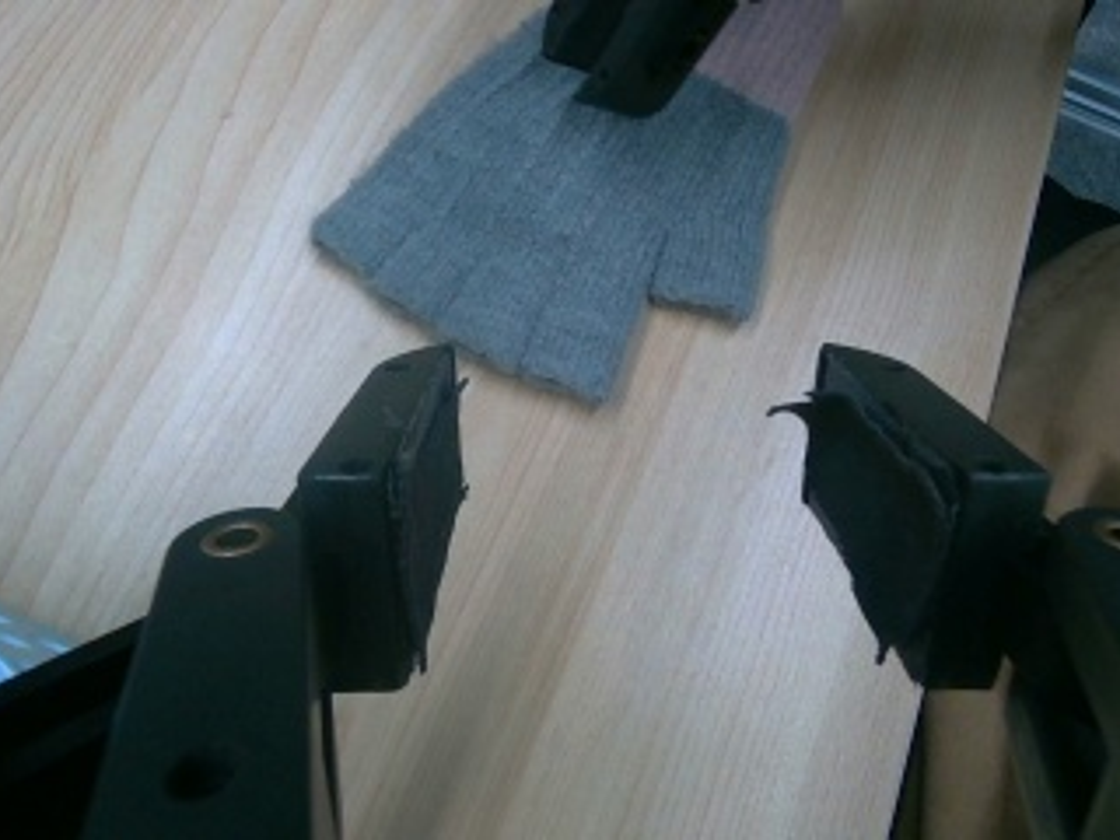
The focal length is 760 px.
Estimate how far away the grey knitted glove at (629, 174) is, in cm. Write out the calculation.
Real size ≈ 10.8 cm
Edges: (498, 48), (755, 295)
Apparent size = sqrt((755 - 498)^2 + (295 - 48)^2) = 356 px
Distance from the camera = focal length * real size / apparent size = 760 * 10.8 / 356 = 23.1 cm
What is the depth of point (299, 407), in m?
0.194
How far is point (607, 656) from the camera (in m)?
0.181
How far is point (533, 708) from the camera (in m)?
0.175
